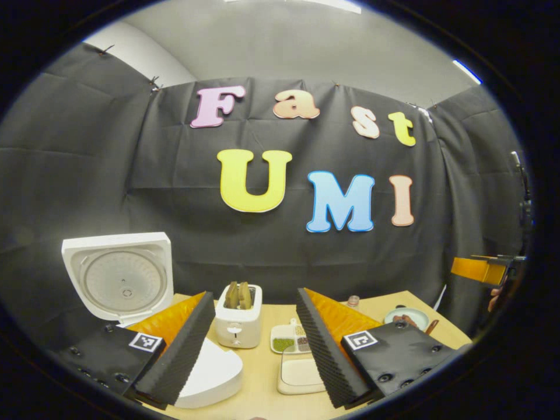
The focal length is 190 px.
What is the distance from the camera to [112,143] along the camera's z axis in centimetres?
60.7

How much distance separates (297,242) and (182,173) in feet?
2.288

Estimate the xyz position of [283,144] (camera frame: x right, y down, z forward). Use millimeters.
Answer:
(27, -381, 902)

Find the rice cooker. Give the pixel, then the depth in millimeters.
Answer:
(126,291), 289 millimeters

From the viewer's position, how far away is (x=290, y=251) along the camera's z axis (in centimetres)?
89.5

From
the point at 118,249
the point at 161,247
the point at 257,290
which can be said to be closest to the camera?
the point at 118,249

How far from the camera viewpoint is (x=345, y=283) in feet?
2.975

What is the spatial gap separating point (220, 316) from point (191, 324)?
45.7cm

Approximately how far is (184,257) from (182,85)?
1.239 meters

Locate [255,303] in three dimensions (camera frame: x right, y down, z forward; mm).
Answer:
(-69, 344, 529)

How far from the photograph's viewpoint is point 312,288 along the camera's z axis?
902mm

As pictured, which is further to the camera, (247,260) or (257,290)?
(247,260)

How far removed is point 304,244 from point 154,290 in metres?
0.701

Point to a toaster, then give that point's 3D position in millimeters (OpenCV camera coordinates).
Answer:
[238,324], at (-105, 370, 429)

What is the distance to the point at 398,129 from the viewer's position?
3.101ft

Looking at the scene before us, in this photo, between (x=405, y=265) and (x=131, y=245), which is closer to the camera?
(x=131, y=245)

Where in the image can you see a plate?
[420, 317]

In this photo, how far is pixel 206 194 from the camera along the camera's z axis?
84.2 cm

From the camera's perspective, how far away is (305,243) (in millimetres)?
900

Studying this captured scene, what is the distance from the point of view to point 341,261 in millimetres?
905
